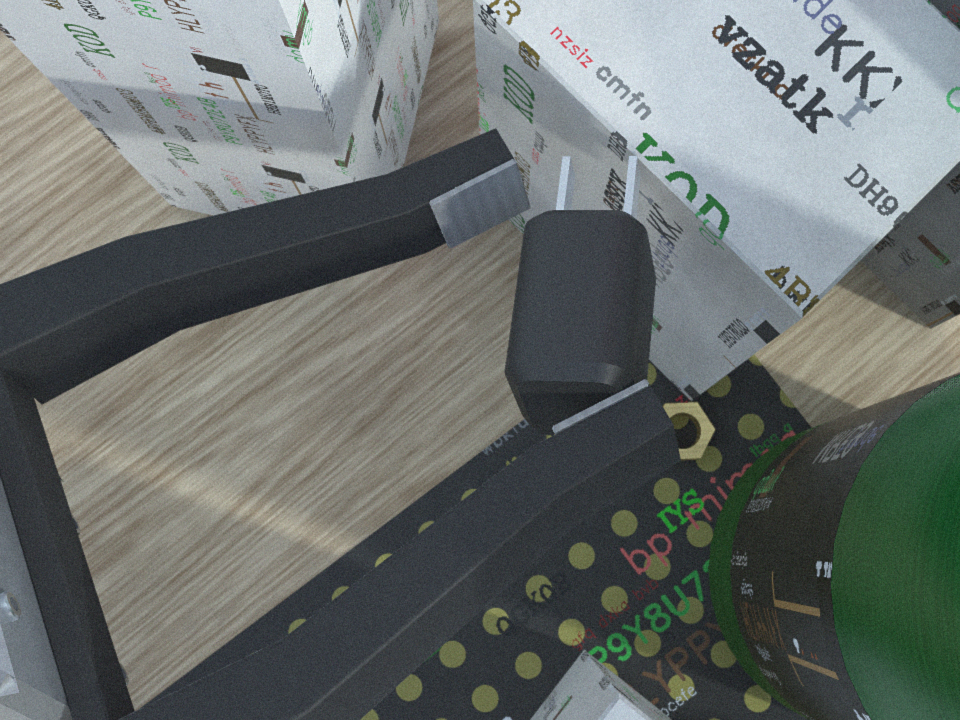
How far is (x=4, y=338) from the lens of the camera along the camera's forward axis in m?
0.271

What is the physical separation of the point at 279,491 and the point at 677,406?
118 mm

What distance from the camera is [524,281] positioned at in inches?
9.85

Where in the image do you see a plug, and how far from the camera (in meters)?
(580, 306), 0.244 meters

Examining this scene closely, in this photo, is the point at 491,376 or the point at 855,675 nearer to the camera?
the point at 855,675

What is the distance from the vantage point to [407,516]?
41.8 cm

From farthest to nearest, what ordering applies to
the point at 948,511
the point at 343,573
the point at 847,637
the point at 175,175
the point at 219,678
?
the point at 343,573 > the point at 175,175 > the point at 847,637 > the point at 219,678 > the point at 948,511

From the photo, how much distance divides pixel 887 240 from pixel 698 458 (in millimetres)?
81

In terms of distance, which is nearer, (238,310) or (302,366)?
(238,310)

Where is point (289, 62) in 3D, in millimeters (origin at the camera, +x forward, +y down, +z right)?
(260, -54, -35)

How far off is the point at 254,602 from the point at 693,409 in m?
0.139

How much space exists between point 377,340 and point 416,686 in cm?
10.1

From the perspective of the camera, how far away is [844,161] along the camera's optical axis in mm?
269

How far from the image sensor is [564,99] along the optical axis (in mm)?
279

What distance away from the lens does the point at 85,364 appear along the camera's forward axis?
283mm

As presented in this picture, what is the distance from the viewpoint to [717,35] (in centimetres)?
27.2

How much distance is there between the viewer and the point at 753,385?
0.422 meters

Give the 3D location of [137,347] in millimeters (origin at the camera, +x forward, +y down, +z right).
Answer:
(285, -2, -68)
